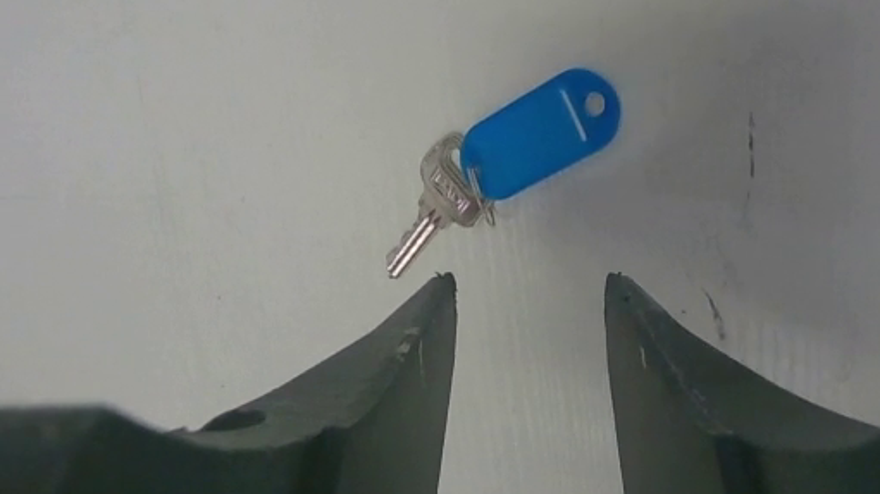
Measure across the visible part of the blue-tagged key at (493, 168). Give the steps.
Real span: about 2.2 cm
Edges: (470, 129), (510, 197)
Apparent span = sqrt((510 - 470)^2 + (197 - 129)^2) = 79 px
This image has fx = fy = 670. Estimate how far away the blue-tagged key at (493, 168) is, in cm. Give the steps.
Depth = focal length * real span / apparent span = 670 * 2.2 / 79 = 18.7 cm
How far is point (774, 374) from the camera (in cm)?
16.6
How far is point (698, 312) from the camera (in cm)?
17.2
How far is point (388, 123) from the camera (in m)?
0.208
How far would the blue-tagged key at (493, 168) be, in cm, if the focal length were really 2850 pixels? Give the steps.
Depth = focal length * real span / apparent span = 2850 * 2.2 / 79 = 79.4 cm
